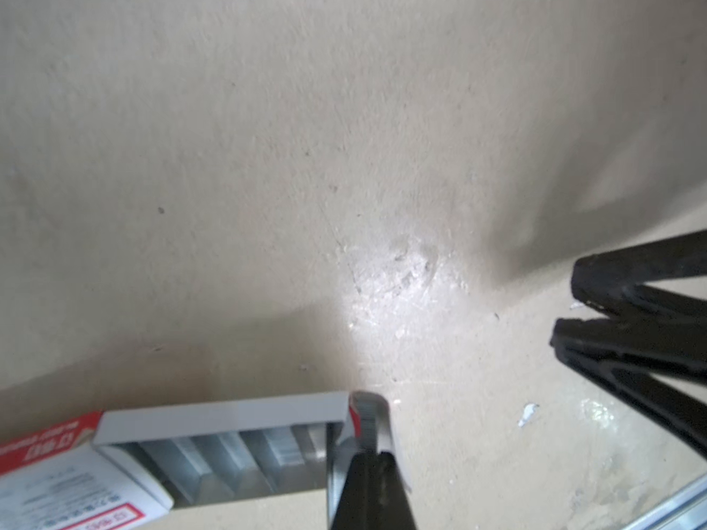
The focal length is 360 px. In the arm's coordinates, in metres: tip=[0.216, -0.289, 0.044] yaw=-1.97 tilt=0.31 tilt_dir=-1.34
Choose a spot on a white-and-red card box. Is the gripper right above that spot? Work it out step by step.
White-and-red card box: pixel (17, 508)
Where the gripper would land: (344, 396)
Offset right in the image ≈ -0.088 m
Offset up in the image ≈ -0.008 m
Image right, in the arm's axes = (cos(yaw), sin(yaw)) = (cos(-1.97), sin(-1.97)) = (-0.389, -0.921)
Image up, in the arm's axes = (-sin(yaw), cos(yaw)) = (0.921, -0.389)
Move = offset right * image right + offset up * image up = -0.088 * (-0.389, -0.921) + (-0.008) * (0.921, -0.389) = (0.027, 0.084) m
Goal = tip + move = (0.216, -0.289) + (0.027, 0.084) = (0.243, -0.205) m
Distance to move = sqrt(0.027^2 + 0.084^2) = 0.088 m
Lined up (within 0.02 m)? 0.088 >= 0.02, so no
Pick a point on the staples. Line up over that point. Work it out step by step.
Staples: pixel (235, 461)
Where the gripper would land: (344, 396)
Offset right in the image ≈ -0.035 m
Offset up in the image ≈ -0.003 m
Image right, in the arm's axes = (cos(yaw), sin(yaw)) = (cos(-1.97), sin(-1.97)) = (-0.389, -0.921)
Image up, in the arm's axes = (-sin(yaw), cos(yaw)) = (0.921, -0.389)
Move = offset right * image right + offset up * image up = -0.035 * (-0.389, -0.921) + (-0.003) * (0.921, -0.389) = (0.011, 0.033) m
Goal = tip + move = (0.216, -0.289) + (0.011, 0.033) = (0.227, -0.256) m
Distance to move = sqrt(0.011^2 + 0.033^2) = 0.035 m
Lined up already (within 0.02 m)? 0.035 >= 0.02, so no
